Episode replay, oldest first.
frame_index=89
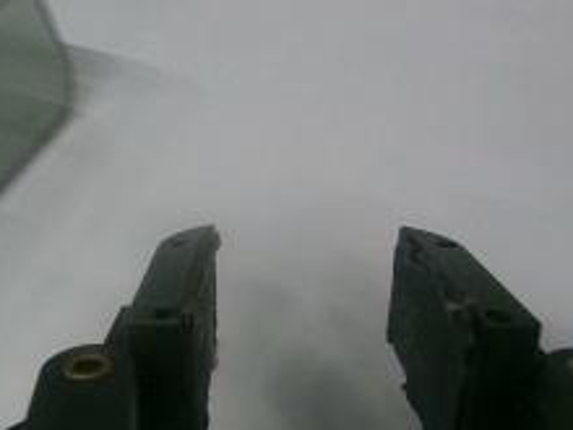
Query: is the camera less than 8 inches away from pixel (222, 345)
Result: yes
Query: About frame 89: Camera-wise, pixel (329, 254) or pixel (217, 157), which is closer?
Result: Pixel (329, 254), by the look of it.
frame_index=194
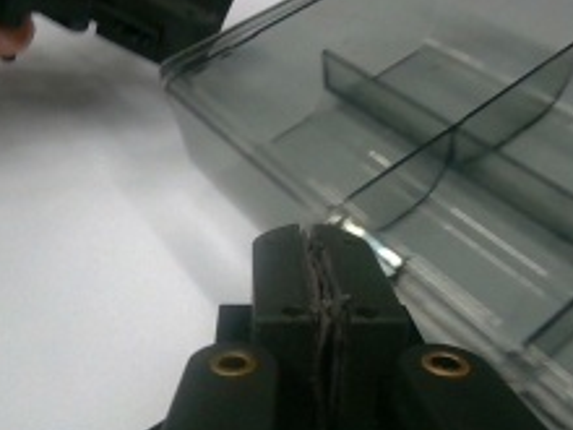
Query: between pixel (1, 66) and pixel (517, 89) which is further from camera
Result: The farther one is pixel (1, 66).
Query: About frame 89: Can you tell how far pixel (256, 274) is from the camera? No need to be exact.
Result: That's 6 inches.
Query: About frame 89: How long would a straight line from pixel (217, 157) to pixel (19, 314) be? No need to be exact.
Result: I get 3 inches.
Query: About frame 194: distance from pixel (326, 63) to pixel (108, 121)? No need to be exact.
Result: They're about 4 inches apart.
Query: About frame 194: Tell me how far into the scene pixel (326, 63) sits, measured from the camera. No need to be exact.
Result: 8 inches, roughly.
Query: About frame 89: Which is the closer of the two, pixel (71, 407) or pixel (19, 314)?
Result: The nearer one is pixel (71, 407).
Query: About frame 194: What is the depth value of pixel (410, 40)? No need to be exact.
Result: Maybe 9 inches.
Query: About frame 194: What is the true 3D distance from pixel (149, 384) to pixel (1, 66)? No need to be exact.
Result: I get 8 inches.
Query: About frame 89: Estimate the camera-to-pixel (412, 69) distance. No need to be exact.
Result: That's 7 inches.
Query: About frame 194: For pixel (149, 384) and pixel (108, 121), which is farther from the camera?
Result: It would be pixel (108, 121).
